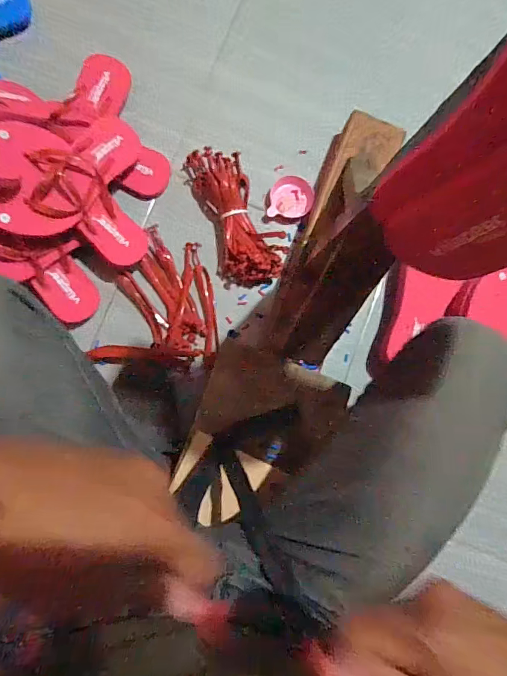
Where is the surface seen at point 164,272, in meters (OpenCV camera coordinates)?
(-0.140, -0.103, 0.637)

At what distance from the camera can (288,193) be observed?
682 mm

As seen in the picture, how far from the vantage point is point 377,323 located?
2.230 ft

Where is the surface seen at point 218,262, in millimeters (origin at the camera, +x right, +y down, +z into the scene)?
(-57, -122, 659)

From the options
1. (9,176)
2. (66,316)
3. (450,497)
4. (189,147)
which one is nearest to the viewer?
(450,497)

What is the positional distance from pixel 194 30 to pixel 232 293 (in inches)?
18.93

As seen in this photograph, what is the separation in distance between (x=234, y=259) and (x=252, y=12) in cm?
46.1

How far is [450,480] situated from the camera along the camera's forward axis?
15.70 inches

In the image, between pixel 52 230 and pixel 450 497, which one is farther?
pixel 52 230

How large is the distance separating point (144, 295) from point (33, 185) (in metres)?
0.21

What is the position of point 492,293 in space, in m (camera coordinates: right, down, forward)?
(0.382, -0.071, 0.645)

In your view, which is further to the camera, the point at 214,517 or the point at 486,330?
the point at 214,517

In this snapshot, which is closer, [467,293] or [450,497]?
[450,497]

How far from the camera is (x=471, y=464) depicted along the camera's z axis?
0.40m

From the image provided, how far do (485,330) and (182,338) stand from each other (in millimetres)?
414

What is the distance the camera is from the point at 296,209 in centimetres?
68.1

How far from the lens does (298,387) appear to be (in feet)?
1.85

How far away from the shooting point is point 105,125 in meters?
0.60

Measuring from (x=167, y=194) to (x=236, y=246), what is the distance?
5.96 inches

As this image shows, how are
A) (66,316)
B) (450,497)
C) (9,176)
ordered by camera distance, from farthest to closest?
(66,316) > (9,176) > (450,497)

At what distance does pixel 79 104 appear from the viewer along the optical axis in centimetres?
60.9

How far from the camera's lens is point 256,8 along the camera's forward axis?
71.1 cm

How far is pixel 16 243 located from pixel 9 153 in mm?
112
